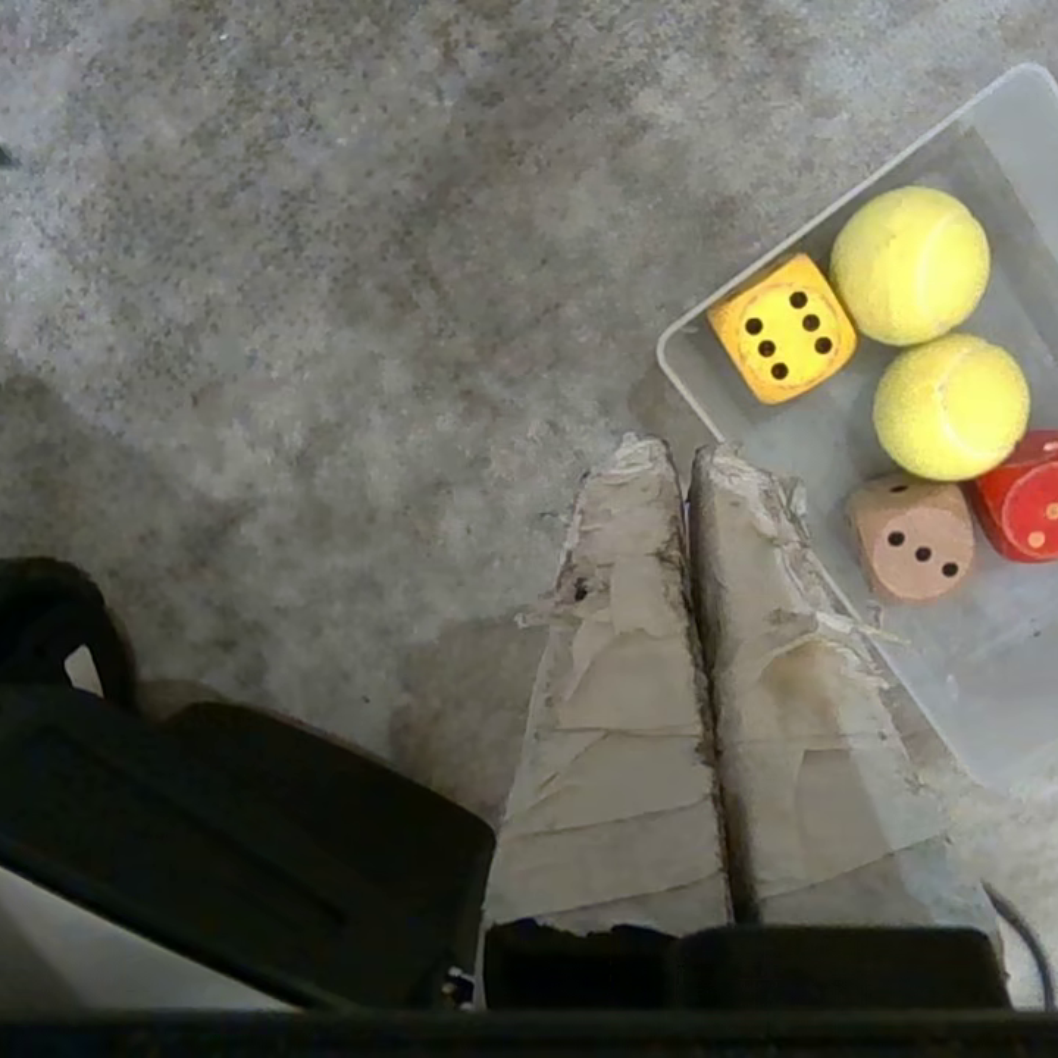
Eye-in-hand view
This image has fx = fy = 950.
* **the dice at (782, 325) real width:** 4.8 centimeters
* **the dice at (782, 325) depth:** 39.1 centimeters
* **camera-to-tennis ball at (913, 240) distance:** 36.6 centimeters
